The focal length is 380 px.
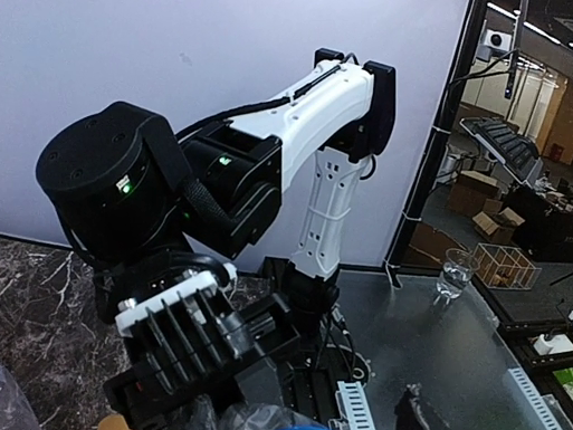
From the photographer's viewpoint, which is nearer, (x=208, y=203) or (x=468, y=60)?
(x=208, y=203)

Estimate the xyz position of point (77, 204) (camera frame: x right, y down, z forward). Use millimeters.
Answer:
(-94, -4, 155)

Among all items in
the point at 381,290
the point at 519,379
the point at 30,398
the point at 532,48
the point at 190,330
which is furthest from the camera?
the point at 532,48

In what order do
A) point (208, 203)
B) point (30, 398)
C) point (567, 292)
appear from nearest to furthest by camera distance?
point (208, 203) < point (30, 398) < point (567, 292)

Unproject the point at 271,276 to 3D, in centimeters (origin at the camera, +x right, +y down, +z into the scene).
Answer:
(-3.0, 12.5, 77.5)

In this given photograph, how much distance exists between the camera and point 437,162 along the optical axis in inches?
29.45

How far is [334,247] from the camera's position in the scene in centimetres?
52.8

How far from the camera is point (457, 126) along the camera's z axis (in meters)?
0.701

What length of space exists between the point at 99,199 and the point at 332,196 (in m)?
0.363

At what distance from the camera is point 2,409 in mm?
237

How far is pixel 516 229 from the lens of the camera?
10.254 ft

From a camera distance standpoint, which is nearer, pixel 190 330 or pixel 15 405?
pixel 190 330

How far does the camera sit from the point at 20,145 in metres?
0.654

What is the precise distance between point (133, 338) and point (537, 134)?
546.0 centimetres

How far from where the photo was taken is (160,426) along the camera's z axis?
15.6 cm

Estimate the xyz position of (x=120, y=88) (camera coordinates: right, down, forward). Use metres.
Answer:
(-0.307, -0.230, 0.635)

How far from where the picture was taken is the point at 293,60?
648mm

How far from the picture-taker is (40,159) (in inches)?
6.55

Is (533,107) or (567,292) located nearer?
(567,292)

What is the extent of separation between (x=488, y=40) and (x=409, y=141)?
0.269m

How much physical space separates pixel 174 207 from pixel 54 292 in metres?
0.525

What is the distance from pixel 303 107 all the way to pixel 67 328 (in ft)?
1.634

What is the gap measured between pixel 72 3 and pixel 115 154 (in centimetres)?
60.6
